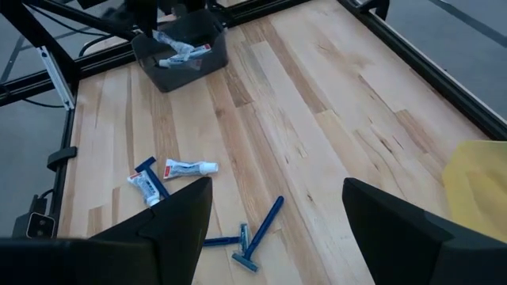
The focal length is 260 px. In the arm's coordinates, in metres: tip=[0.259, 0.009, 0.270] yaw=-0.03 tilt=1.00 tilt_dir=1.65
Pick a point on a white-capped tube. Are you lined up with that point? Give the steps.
White-capped tube: at (178, 169)
Going straight down, the gripper lands at: (298, 283)
Offset right in the picture: about -0.194 m
Offset up in the picture: about 0.184 m
Picture right, in the arm's axes = (cos(yaw), sin(yaw)) = (cos(-0.03), sin(-0.03)) = (1.000, -0.030)
Picture up, in the arm's axes = (-sin(yaw), cos(yaw)) = (0.030, 1.000)
Move = offset right * picture right + offset up * picture up = -0.194 * (1.000, -0.030) + 0.184 * (0.030, 1.000) = (-0.188, 0.190) m
New position = tip + move = (0.259, 0.009) + (-0.188, 0.190) = (0.071, 0.199) m
Distance to move = sqrt((-0.188)^2 + 0.190^2) = 0.267 m
Lined up (within 0.02 m)? 0.267 >= 0.02, so no
